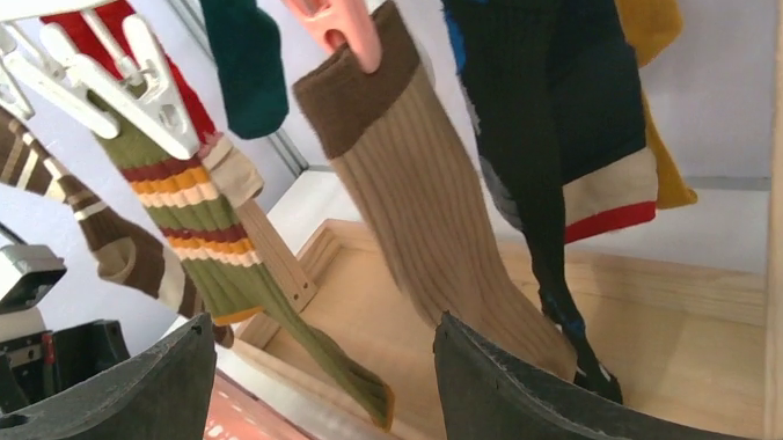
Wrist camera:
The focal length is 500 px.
- how much do we shift the wrist sideways to center the fingers on the black sock
- right: 10.7 centimetres
- Are my finger tips less than 20 centimetres off from the brown cuff?
- yes
- How far is it, along the gripper's heading, from the fingertips to the black sock?
- 13.9 centimetres
